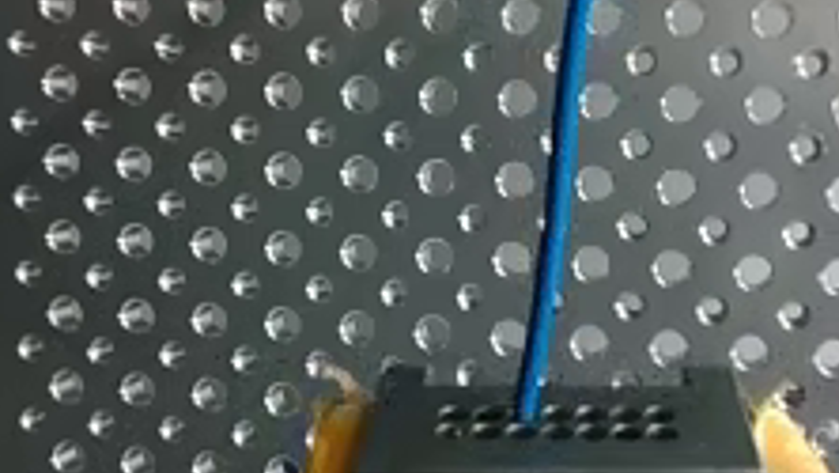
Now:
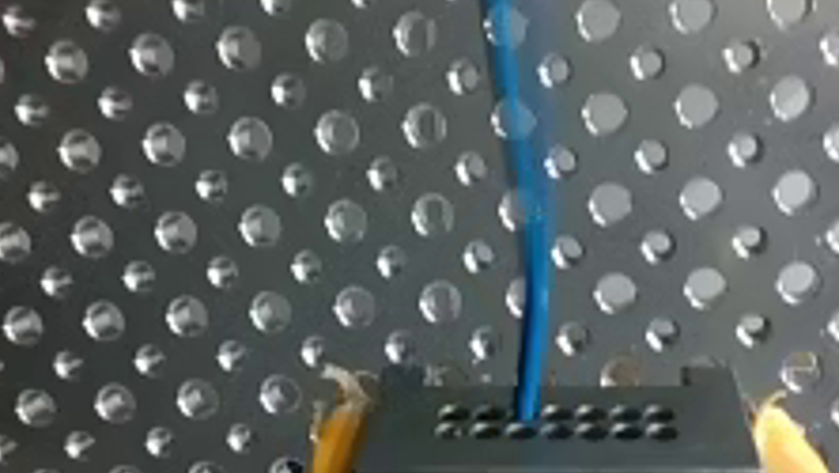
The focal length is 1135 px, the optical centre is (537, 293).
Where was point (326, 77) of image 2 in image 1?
[431, 127]
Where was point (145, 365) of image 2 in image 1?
[240, 363]
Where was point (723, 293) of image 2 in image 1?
[765, 359]
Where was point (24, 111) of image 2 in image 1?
[163, 127]
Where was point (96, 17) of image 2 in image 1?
[238, 51]
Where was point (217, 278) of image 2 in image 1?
[314, 293]
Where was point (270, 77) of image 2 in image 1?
[384, 122]
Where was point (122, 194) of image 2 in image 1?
[241, 210]
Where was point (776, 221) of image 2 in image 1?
[820, 301]
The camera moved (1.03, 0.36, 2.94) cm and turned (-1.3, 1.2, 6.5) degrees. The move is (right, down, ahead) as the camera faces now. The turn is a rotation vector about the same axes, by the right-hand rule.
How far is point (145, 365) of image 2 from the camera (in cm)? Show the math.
In image 1: (240, 363)
Lens distortion: small
Corrected for the turn = (240, 363) rotated by (1.3, -1.2, -6.5) degrees = (223, 372)
Parallax in x = 223 - 145 = 78 px
Pixels from centre = 223 - 537 = -314 px
Depth = (focal length × move right - pixels from centre × move ahead) / parallax = (1135 × 1.03 - (-314) × 2.94) / 78 = (1169.05 - (-923.16)) / 78 = 2092.21 / 78 = 26.8 cm
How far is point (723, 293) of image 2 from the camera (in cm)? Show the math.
In image 1: (765, 359)
Lens distortion: small
Corrected for the turn = (765, 359) rotated by (1.3, -1.2, -6.5) degrees = (745, 308)
Parallax in x = 745 - 723 = 22 px
Pixels from centre = 745 - 537 = 208 px
Depth = (focal length × move right - pixels from centre × move ahead) / parallax = (1135 × 1.03 - 208 × 2.94) / 22 = (1169.05 - 611.52) / 22 = 557.53 / 22 = 25.3 cm
